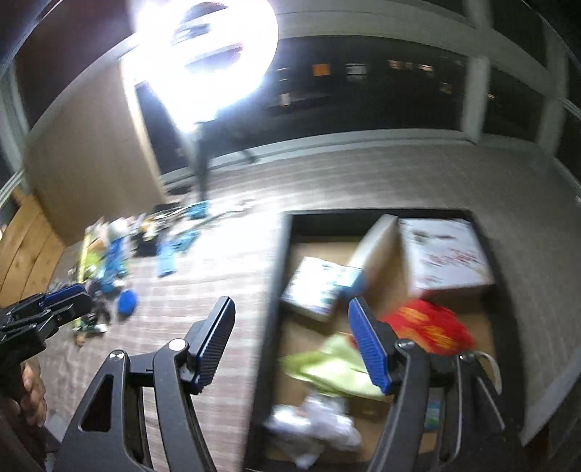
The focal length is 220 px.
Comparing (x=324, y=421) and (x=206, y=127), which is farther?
(x=206, y=127)

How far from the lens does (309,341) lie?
25.0 centimetres

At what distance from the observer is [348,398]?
0.20m

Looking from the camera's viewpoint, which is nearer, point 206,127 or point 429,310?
point 429,310

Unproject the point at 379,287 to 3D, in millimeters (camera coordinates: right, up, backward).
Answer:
(118, -61, -279)

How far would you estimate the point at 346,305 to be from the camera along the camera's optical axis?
272 millimetres

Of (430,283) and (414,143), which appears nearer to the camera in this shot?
(430,283)

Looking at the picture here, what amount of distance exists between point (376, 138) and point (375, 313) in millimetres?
494

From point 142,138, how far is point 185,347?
51.3 cm

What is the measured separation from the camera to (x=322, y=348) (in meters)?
0.24

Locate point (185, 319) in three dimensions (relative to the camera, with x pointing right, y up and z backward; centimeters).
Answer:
(-15.7, -11.6, -29.4)

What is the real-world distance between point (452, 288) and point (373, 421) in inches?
7.22

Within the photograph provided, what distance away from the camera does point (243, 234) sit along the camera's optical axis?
1.276 ft

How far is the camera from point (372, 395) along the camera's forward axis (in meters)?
0.17

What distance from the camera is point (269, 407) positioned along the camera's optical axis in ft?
0.63

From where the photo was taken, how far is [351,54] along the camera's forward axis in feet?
1.30

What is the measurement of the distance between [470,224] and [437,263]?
0.376 ft
